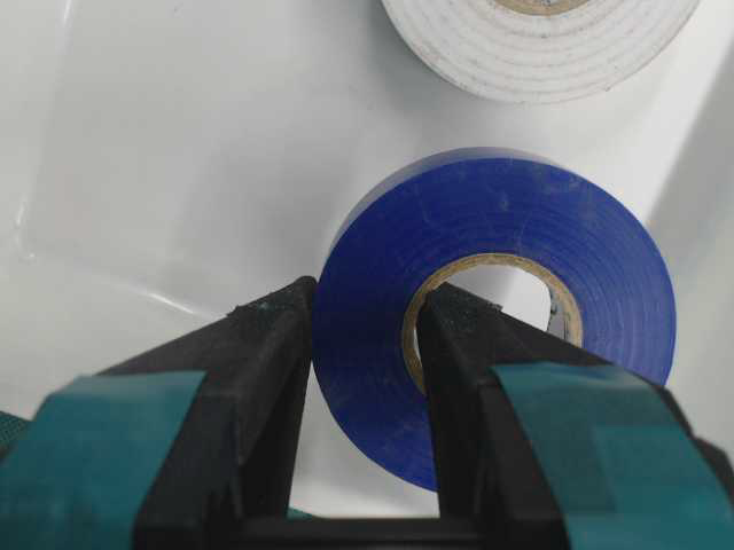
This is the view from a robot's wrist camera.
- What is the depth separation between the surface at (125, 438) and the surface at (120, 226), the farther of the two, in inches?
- 5.3 inches
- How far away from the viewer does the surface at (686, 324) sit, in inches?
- 7.8 inches
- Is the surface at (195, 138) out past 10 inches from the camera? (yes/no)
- no
